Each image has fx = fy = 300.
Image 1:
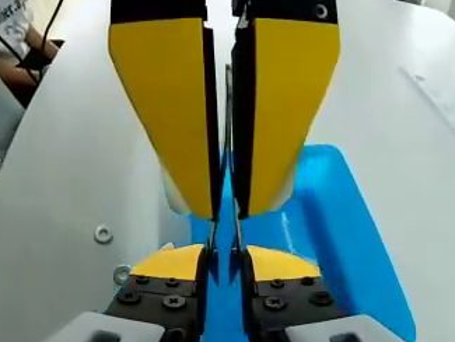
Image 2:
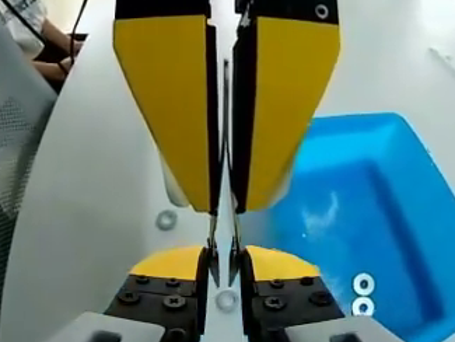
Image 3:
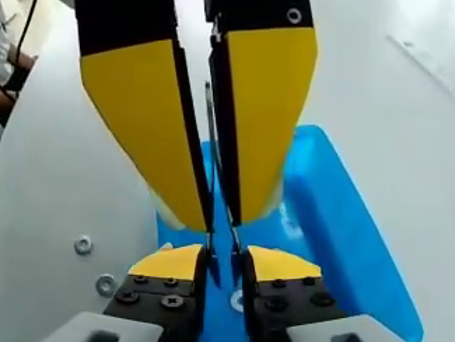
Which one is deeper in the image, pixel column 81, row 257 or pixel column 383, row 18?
pixel column 383, row 18
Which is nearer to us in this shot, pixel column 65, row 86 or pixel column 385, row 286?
pixel column 385, row 286
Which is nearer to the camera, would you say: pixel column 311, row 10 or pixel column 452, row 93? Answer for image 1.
pixel column 311, row 10
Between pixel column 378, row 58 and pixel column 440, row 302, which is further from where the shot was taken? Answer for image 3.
pixel column 378, row 58
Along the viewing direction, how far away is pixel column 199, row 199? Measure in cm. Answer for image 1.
6.9
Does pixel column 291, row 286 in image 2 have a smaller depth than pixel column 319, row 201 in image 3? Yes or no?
Yes.
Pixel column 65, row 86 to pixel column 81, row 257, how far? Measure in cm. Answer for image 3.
23.6
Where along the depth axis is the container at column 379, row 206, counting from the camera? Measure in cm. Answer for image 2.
21.5
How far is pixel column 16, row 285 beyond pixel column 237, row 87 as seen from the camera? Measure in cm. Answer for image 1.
11.0
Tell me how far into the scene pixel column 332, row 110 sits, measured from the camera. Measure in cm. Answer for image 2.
28.9
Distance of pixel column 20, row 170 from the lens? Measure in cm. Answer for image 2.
23.5
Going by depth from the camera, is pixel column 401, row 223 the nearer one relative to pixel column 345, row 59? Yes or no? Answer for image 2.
Yes.
